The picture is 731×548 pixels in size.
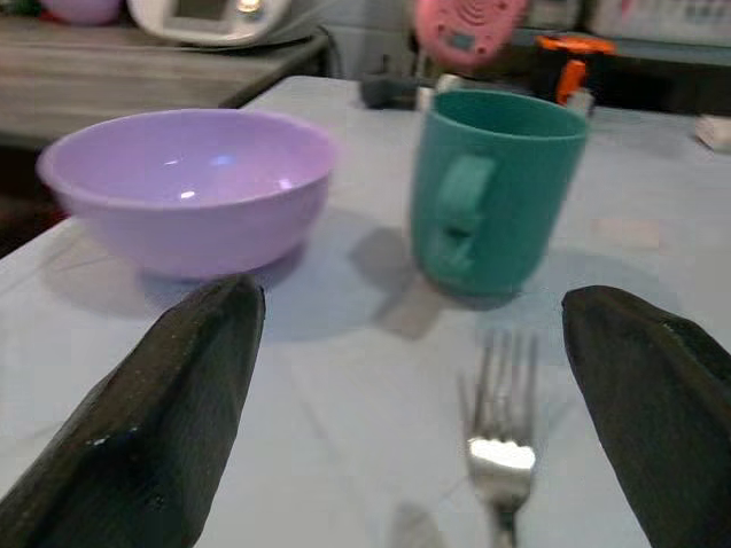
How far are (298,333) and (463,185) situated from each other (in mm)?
101

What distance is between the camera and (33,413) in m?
0.178

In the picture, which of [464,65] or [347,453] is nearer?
[347,453]

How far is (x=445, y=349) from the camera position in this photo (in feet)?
0.718

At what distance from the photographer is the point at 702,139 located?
1.692ft

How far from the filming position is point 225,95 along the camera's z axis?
544 mm

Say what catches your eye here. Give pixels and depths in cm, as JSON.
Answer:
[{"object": "fork", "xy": [498, 440], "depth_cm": 17.7}]

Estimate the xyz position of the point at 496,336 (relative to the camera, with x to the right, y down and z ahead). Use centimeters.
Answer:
(6.4, 3.0, 22.8)

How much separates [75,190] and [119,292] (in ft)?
0.217

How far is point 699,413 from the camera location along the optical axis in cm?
6.2

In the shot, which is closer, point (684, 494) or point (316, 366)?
point (684, 494)

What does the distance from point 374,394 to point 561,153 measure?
124mm

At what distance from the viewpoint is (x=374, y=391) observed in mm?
196

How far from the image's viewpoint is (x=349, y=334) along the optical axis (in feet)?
0.734

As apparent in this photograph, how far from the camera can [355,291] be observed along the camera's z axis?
251 mm

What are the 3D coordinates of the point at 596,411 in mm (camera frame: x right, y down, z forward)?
(44, 26, 90)

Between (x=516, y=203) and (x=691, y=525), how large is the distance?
14.8 centimetres

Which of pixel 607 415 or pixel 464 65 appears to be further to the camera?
pixel 464 65
